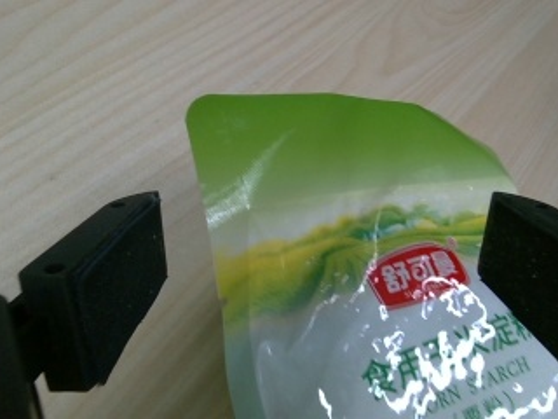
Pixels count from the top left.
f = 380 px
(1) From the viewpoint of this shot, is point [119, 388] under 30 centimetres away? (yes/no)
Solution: yes
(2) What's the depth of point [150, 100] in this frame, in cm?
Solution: 18 centimetres
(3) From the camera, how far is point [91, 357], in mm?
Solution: 69 millimetres
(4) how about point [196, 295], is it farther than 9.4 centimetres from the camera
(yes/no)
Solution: yes
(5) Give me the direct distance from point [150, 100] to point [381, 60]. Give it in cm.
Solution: 14 centimetres
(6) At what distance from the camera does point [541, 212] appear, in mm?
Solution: 83 millimetres
